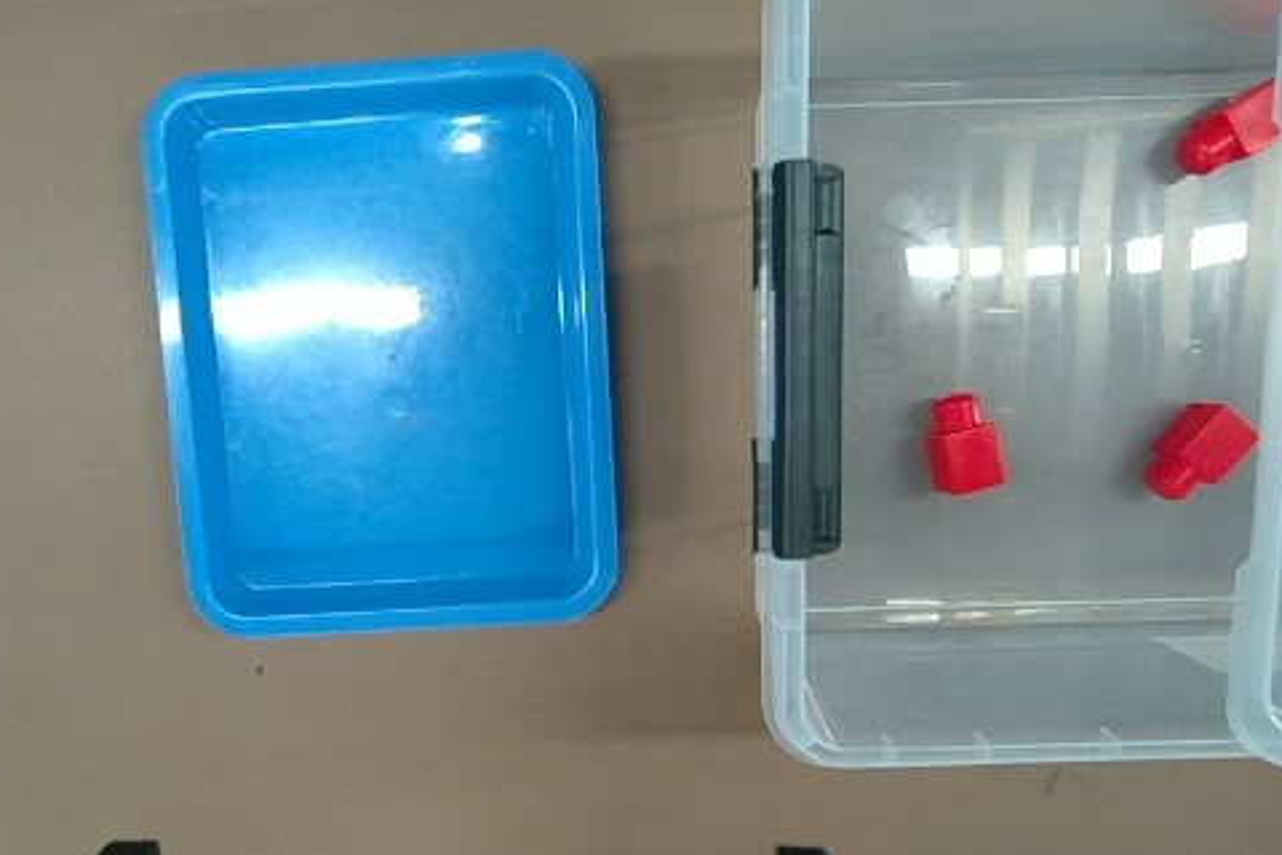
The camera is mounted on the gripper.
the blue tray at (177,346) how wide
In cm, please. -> Roughly 26.4 cm
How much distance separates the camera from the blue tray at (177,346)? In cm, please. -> Roughly 61.6 cm
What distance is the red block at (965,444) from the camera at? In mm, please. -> Roughly 603 mm
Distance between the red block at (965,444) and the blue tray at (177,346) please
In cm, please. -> Roughly 46.8 cm
